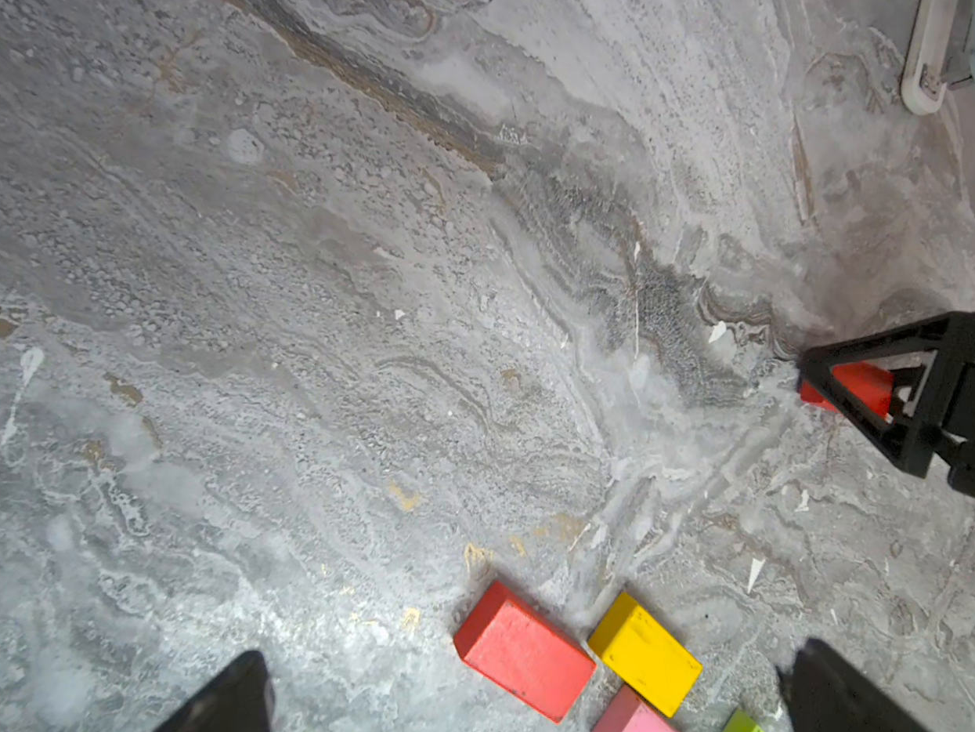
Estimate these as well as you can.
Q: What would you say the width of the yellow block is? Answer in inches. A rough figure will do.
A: 1 inch.
